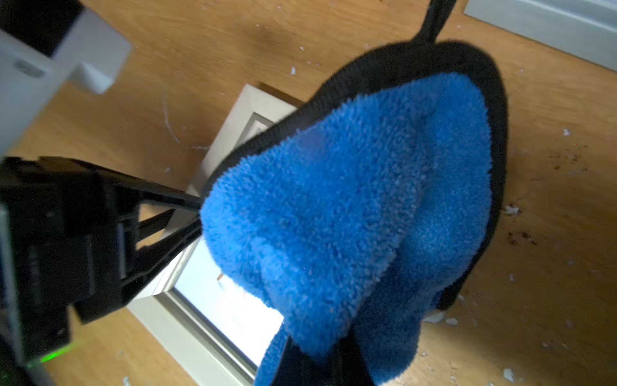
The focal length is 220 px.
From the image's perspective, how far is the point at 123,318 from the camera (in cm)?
20.2

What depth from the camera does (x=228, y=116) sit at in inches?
7.89

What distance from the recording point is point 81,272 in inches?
3.39

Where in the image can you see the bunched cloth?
(350, 207)

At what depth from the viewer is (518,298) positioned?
129 millimetres

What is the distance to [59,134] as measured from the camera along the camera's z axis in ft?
0.854

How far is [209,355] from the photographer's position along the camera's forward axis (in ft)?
0.560

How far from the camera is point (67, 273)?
0.082 m

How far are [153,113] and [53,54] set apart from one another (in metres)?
0.151

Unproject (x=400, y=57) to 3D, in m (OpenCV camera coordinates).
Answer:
(0.031, -0.042, 0.072)

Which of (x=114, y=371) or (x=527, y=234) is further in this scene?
(x=114, y=371)

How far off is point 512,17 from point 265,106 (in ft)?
0.634

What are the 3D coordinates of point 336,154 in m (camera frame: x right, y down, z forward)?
(0.009, -0.011, 0.070)

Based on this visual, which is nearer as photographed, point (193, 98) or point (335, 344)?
point (335, 344)

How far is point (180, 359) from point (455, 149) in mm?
233

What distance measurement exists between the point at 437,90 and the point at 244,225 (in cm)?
8.0

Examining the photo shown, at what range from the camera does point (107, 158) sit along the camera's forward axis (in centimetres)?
23.5

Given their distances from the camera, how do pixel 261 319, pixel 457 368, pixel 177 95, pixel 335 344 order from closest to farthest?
pixel 335 344
pixel 457 368
pixel 261 319
pixel 177 95
